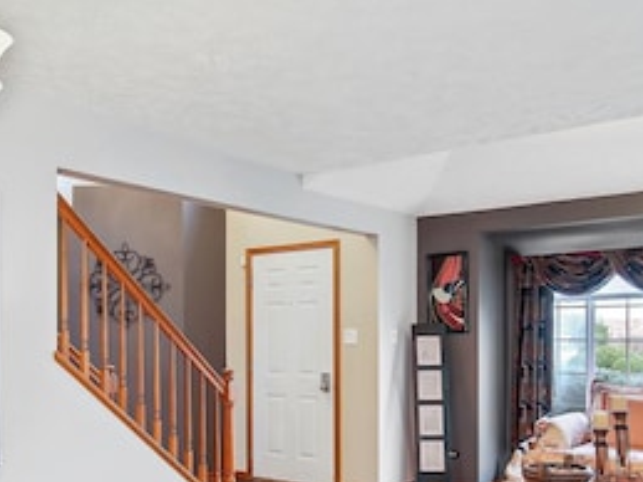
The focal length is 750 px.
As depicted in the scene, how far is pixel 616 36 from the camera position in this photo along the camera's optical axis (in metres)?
3.07

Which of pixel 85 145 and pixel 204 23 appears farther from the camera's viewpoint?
pixel 85 145

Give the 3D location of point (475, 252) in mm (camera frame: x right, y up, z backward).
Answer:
(1320, -121, -6516)

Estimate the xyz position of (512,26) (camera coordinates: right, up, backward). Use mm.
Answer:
(718, 789, -2976)

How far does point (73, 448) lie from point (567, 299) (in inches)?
187

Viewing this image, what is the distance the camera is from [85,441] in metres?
3.73

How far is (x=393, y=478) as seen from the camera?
6218 mm

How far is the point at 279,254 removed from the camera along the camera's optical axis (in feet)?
22.6

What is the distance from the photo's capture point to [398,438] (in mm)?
6342

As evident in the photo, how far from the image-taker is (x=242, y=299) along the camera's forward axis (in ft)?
23.3

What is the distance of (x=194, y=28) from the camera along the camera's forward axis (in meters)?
2.96

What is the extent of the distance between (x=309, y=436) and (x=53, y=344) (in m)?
3.37

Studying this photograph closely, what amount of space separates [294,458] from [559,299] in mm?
2823

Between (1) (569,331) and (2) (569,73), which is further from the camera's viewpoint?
(1) (569,331)

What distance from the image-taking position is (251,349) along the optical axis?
699 cm

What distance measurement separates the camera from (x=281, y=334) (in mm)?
6801

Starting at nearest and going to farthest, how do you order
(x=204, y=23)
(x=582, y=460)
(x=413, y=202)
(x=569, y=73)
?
(x=204, y=23) < (x=569, y=73) < (x=582, y=460) < (x=413, y=202)

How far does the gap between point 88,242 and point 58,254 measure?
23 cm

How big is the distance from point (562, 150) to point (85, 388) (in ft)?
11.6

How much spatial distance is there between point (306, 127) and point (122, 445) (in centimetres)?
198

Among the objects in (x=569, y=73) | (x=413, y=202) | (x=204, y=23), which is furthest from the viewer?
(x=413, y=202)

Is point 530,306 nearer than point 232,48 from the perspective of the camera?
No

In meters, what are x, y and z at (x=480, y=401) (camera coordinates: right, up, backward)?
(1.37, -1.39, -6.36)
